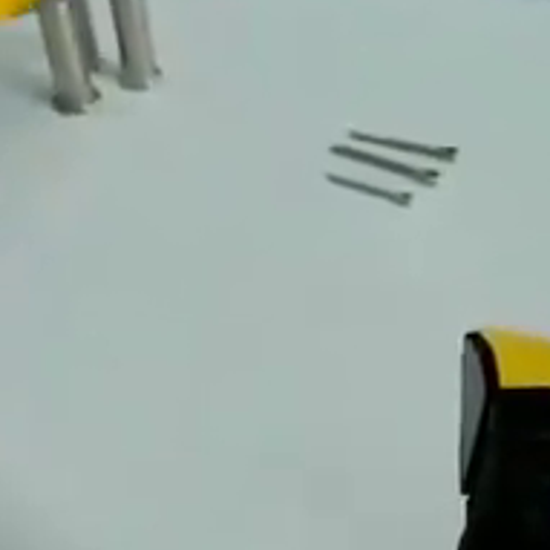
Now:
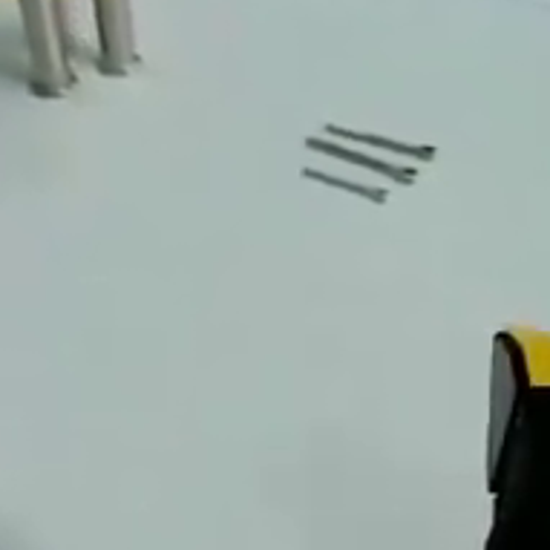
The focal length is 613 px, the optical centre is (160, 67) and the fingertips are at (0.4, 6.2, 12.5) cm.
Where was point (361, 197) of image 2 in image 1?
[384, 201]
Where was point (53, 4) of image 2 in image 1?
[72, 20]
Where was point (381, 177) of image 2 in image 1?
[404, 180]
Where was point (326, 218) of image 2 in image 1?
[348, 226]
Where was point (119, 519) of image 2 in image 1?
[152, 521]
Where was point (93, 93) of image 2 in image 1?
[115, 108]
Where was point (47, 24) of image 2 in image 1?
[67, 41]
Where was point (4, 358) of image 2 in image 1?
[32, 372]
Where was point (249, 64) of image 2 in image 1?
[267, 73]
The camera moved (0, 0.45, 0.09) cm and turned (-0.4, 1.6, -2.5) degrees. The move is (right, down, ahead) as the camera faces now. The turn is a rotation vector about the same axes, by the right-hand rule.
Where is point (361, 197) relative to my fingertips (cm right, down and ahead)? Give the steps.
Match in image 1: (384, 201)
Lens distortion: too large to triangulate
Depth by eye ~ 23.9 cm
Right of the camera ~ 8.3 cm
Down from the camera ~ 5.3 cm
Offset = (right, down, depth) - fingertips = (8.3, 5.3, 23.9) - (0.4, 6.2, 12.5) = (7.9, -0.9, 11.4) cm
If I closed now, would that point be between the fingertips? no
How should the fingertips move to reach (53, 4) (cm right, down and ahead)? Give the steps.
Match in image 1: (72, 20)
Lens distortion: small
Without the rotation = (72, 20) rotated by (0.4, -1.6, 2.5) degrees = (57, 11)
Disparity in y = 11 - 4 = 7 px, too small to triangulate
Depth by eye ~ 31.0 cm
Right of the camera = (x - centre x) * depth / focal length = (53 - 160) * 31.0 / 613 = -5.4 cm
Down from the camera = (y - centre y) * depth / focal length = (4 - 67) * 31.0 / 613 = -3.2 cm
Offset = (right, down, depth) - fingertips = (-5.4, -3.2, 31.0) - (0.4, 6.2, 12.5) = (-5.8, -9.4, 18.5) cm
If I closed now, would that point be between the fingertips? no
